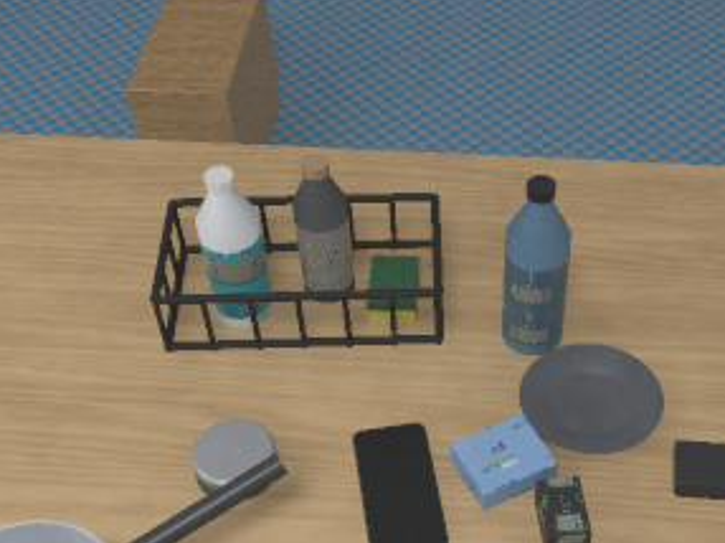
What's the depth of the point at [143, 232] in this frame? Use m.
1.480 meters.
What's the depth of the box seen at [713, 470] in this frame? Use m.
1.132 meters.
What's the depth of the point at [155, 508] in this frame? Use m.
1.177 meters.
What's the depth of the sponge seen at [394, 277] in this frame? Use m.
1.353 meters.
What's the depth of the bottle seen at [323, 229] in this frame? Use m.
1.292 meters.
What's the depth of the point at [198, 300] in this frame? Use m.
1.270 meters.
i need the depth for the point at [465, 452]
Use m.
1.166 meters.
I'd like to know the distance between the bottle seen at [323, 229] and the sponge seen at [394, 277]. Use m.
0.112 meters.
